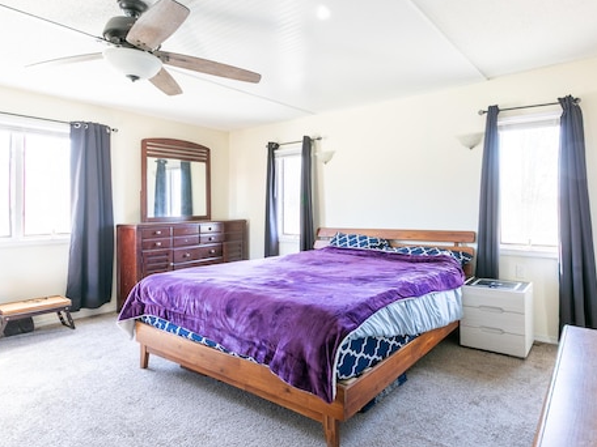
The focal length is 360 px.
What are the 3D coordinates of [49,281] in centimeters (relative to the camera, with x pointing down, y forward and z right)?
(64, 453, -276)

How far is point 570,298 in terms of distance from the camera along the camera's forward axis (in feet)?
9.44

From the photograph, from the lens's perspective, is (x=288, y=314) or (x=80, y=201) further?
(x=80, y=201)

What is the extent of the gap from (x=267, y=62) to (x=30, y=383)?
120 inches

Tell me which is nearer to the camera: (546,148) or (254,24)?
(254,24)

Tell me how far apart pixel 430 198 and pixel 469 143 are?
0.72 m

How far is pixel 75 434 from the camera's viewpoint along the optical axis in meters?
2.26

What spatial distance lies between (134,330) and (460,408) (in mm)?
2480

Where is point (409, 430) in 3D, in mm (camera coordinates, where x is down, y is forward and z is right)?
(1168, 2047, 634)

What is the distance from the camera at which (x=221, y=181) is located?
20.1ft

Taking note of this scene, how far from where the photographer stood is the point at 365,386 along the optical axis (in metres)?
1.98

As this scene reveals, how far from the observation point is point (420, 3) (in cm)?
213

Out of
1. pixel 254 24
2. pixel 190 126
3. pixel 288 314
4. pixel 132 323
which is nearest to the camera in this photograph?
pixel 288 314

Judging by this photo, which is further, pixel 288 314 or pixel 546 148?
pixel 546 148

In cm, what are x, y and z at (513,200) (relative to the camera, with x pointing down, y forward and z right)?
(-23, 335, 213)

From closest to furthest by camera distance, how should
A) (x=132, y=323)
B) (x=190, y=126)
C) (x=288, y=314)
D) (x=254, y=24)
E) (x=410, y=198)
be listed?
(x=288, y=314) < (x=254, y=24) < (x=132, y=323) < (x=410, y=198) < (x=190, y=126)

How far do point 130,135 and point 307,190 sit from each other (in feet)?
7.89

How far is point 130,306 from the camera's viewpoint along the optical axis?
3.04 metres

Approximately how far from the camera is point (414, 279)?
105 inches

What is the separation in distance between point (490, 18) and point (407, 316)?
208 cm

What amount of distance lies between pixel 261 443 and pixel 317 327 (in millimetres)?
726

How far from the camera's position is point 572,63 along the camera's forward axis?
2912mm

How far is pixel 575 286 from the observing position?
282cm
